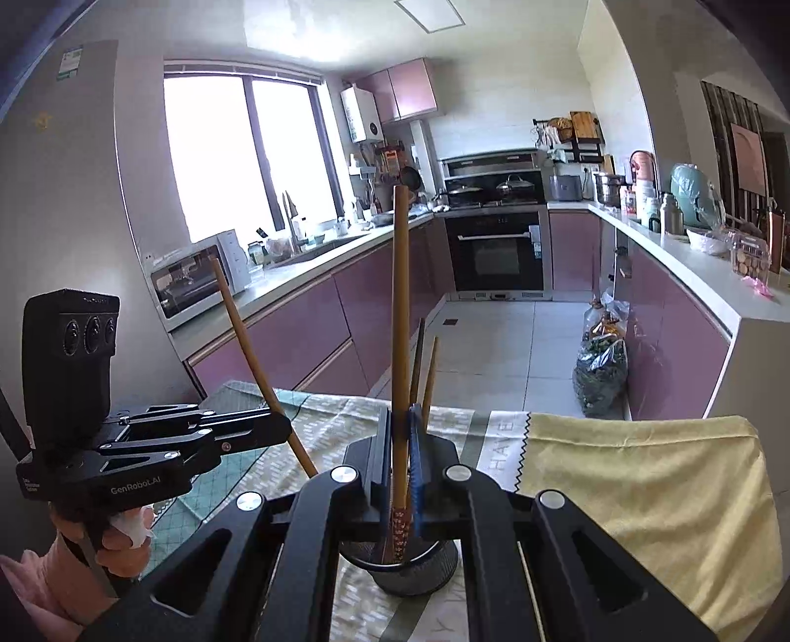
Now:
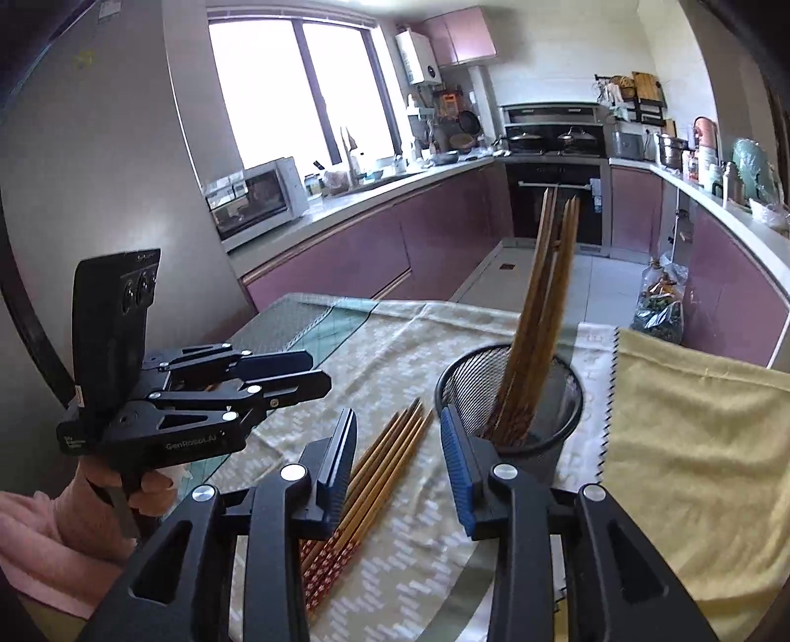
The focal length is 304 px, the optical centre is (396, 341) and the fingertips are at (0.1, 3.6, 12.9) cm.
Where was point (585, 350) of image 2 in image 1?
[495, 439]
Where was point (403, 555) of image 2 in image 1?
[332, 627]
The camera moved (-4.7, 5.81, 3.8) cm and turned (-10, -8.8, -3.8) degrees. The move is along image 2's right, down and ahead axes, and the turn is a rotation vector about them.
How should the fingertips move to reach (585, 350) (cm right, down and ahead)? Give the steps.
Match in image 1: (495, 439)
Lens distortion: too large to triangulate
Depth: about 29.1 cm
Right of the camera: about 21.0 cm
Down from the camera: about 0.9 cm
Offset = (right, down, depth) - fingertips = (21.0, 0.9, 29.1) - (0.1, 3.6, 12.9) = (20.9, -2.7, 16.2) cm
If I closed now, would that point be between the fingertips? no
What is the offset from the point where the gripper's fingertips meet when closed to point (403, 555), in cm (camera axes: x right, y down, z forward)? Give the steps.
Match in image 1: (332, 627)
Lens distortion: too large to triangulate
Depth: about 18.2 cm
Right of the camera: about 0.5 cm
Down from the camera: about 15.6 cm
Offset = (right, down, depth) - fingertips = (0.5, 15.6, 18.2) - (0.1, 3.6, 12.9) = (0.4, 12.0, 5.3) cm
If I closed now, would that point be between the fingertips? no
